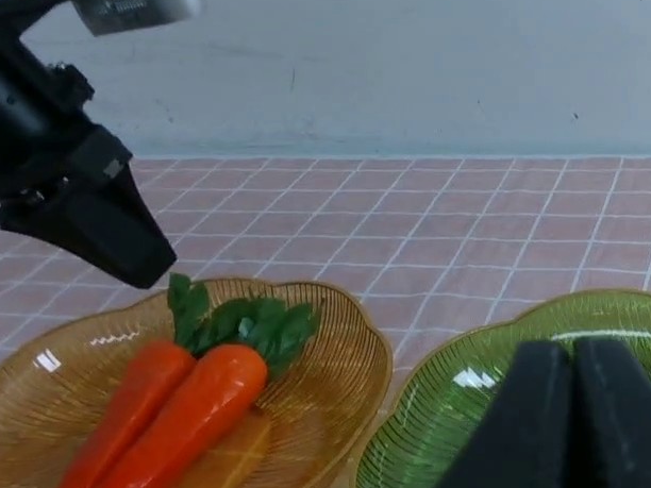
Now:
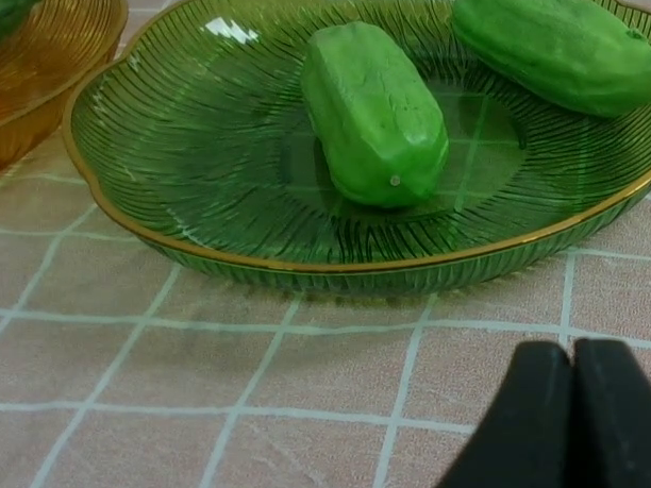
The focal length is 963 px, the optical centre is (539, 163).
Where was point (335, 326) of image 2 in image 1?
out of view
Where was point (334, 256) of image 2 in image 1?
out of view
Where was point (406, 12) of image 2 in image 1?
[622, 348]
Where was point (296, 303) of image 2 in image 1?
out of view
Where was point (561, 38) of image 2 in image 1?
out of view
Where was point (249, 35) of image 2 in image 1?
[489, 377]
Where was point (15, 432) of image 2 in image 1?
out of view
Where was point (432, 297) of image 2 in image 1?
out of view
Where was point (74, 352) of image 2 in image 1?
out of view
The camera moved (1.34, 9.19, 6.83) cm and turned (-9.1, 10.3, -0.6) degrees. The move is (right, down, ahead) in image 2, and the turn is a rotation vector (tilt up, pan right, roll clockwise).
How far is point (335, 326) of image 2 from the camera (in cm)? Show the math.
In image 1: out of view, so can't triangulate
Depth by eye ≈ 33.2 cm
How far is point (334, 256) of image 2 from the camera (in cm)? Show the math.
In image 1: out of view, so can't triangulate
Depth by eye ≈ 36.1 cm
